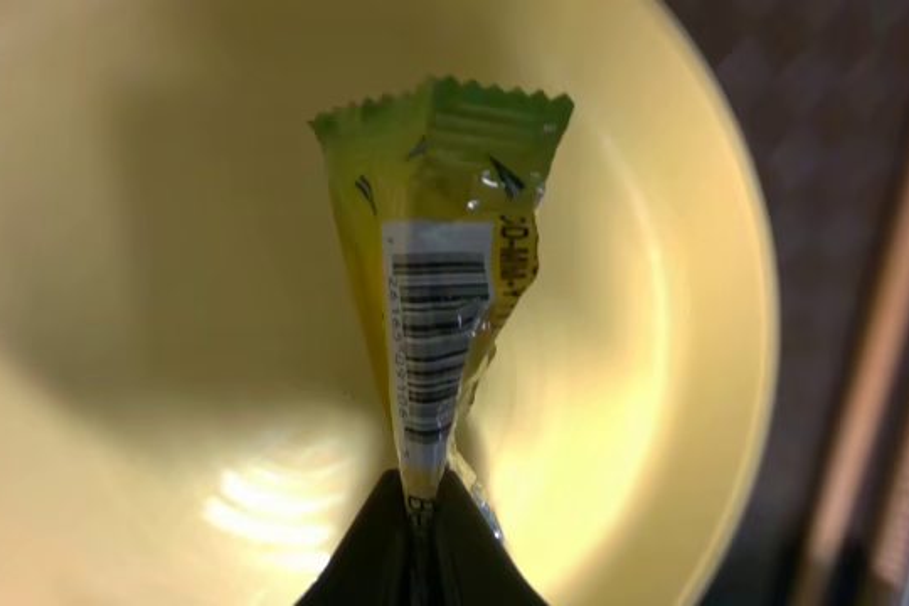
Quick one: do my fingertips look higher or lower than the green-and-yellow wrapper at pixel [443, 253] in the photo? The fingertips are lower in the photo.
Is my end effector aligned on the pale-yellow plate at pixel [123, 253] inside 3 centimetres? No.
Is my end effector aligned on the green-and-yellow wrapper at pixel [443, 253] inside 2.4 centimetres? No.
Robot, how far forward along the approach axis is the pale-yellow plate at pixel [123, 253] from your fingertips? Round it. Measured along the approach axis, the fingertips are short of the pale-yellow plate at pixel [123, 253] by 0.02 metres.
